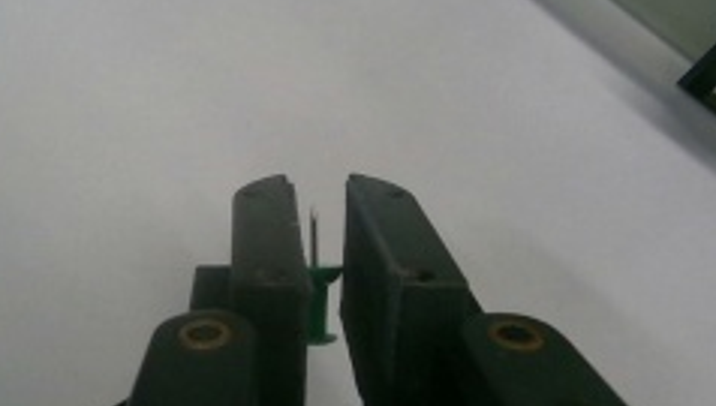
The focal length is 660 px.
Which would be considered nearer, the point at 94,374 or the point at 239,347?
the point at 239,347

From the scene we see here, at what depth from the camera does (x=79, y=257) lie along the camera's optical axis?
14.7 cm

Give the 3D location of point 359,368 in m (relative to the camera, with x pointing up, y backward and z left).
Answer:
(-0.023, -0.092, 0.000)

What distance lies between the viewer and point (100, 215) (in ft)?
0.50

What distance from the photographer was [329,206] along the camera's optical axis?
156mm

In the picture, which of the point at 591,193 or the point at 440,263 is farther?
the point at 591,193

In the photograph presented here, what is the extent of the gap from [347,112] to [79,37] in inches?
2.98

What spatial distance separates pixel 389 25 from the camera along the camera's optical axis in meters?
0.17

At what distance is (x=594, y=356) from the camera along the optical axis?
5.83 inches

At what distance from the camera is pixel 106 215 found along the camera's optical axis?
0.497 ft

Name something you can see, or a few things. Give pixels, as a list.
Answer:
- green push pin (317, 296)

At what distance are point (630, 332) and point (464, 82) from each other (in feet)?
0.23

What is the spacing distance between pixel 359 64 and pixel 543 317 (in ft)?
0.25

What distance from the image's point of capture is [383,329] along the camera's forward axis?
0.08m

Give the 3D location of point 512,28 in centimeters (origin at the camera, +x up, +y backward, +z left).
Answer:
(4.5, -17.6, -3.9)

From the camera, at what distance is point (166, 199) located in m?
0.15

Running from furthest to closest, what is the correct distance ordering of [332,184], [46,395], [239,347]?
[332,184]
[46,395]
[239,347]
